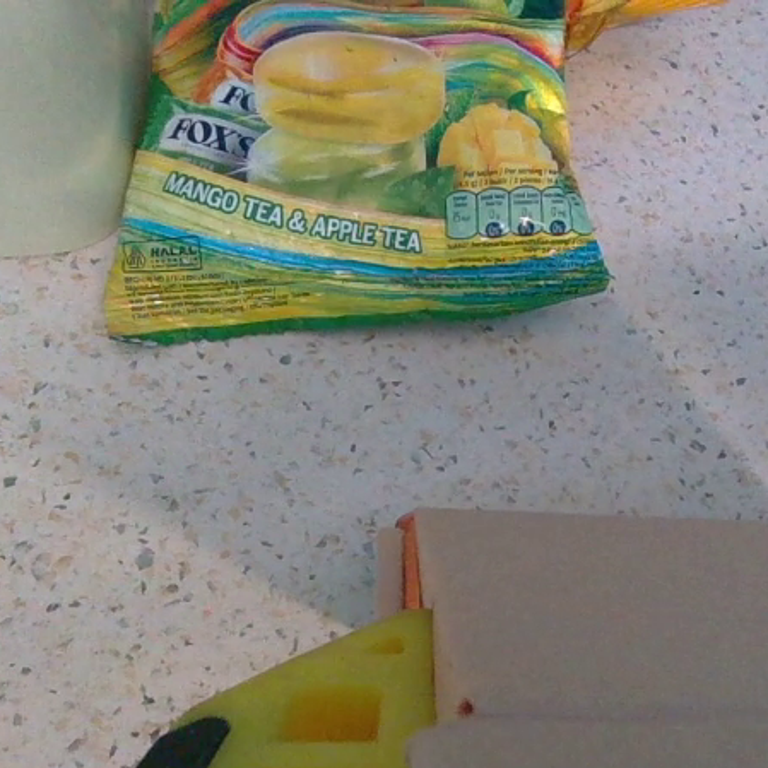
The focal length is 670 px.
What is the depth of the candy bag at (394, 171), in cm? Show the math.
True span ≈ 11.7 cm
Opposite edges: (134, 171), (572, 171)
Span in the image = 572 - 134 = 438 px
Distance from the camera = focal length * true span / span in the image = 670 * 11.7 / 438 = 17.9 cm
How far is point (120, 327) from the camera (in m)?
0.176
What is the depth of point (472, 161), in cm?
17.2
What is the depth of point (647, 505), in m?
0.186
